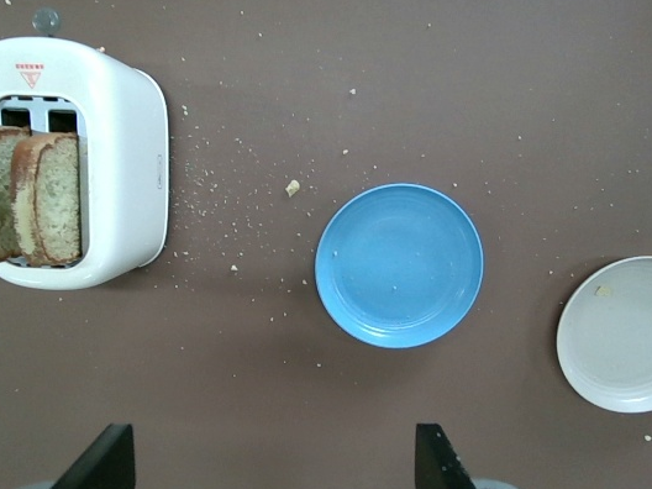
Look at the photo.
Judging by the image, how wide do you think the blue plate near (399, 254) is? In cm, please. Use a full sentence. The real-world width of the blue plate near (399, 254) is close to 19.6 cm.
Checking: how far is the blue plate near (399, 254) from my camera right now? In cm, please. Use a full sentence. The z-distance from the camera to the blue plate near (399, 254) is 58.0 cm.
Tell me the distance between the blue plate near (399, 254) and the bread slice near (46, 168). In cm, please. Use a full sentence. The segment joining the blue plate near (399, 254) and the bread slice near (46, 168) has a length of 38.5 cm.
